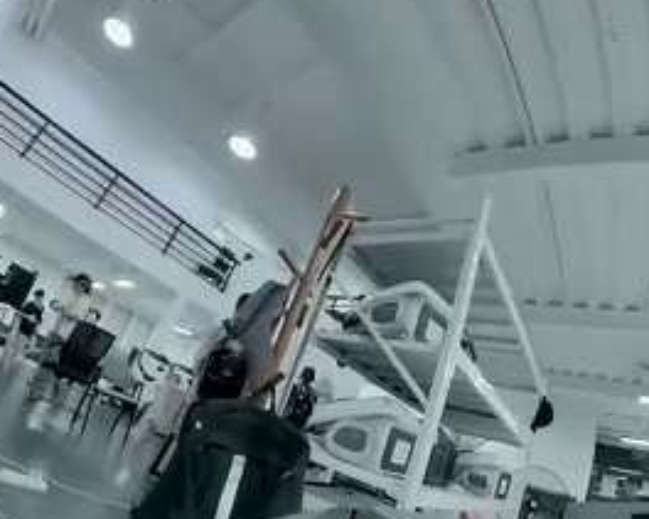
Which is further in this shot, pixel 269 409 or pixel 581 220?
pixel 581 220

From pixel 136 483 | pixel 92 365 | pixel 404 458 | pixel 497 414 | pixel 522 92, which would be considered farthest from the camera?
pixel 92 365

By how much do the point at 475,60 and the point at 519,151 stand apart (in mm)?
577

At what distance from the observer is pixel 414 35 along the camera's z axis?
168.7 cm

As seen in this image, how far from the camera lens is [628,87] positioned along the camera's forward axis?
1404mm

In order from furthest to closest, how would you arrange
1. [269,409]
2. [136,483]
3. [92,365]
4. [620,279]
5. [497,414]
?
[92,365] > [620,279] > [136,483] > [497,414] > [269,409]

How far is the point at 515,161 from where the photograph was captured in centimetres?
193.6

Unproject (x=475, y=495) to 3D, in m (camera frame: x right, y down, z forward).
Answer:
(0.744, 1.134, 1.486)

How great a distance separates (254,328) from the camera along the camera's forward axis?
30.81 inches

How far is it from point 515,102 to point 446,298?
1.10 m

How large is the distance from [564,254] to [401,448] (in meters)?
2.27

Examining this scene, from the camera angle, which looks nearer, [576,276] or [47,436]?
[47,436]

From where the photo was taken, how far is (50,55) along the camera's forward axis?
15.439ft

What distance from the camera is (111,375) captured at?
131.93 inches

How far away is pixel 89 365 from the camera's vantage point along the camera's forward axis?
10.633ft

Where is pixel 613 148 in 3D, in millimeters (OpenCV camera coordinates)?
(1449, -624, 1605)

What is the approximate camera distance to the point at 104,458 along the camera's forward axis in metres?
2.33

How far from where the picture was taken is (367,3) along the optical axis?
5.316ft

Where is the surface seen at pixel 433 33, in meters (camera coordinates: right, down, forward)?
(0.499, -1.091, 1.643)

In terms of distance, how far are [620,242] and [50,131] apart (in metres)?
7.02

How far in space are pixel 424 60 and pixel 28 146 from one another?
18.555 feet

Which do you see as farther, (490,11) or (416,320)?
(490,11)

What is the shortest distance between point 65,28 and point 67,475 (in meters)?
5.80
